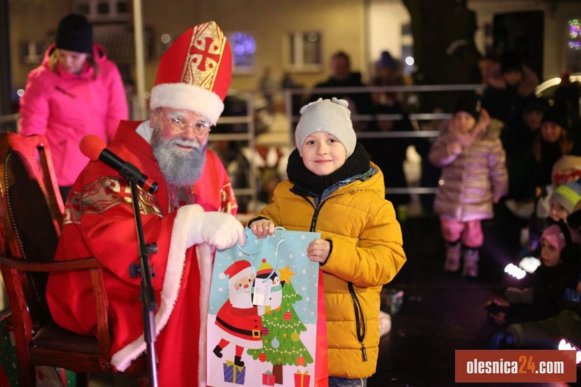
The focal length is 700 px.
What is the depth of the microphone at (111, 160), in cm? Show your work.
Opposite edges: (82, 137), (153, 193)
True span across the line of sight ~ 27.7 cm
Apparent span = sqrt((153 - 82)**2 + (193 - 137)**2) = 90 px
Depth = focal length * true span / apparent span = 700 * 27.7 / 90 = 215.4 cm
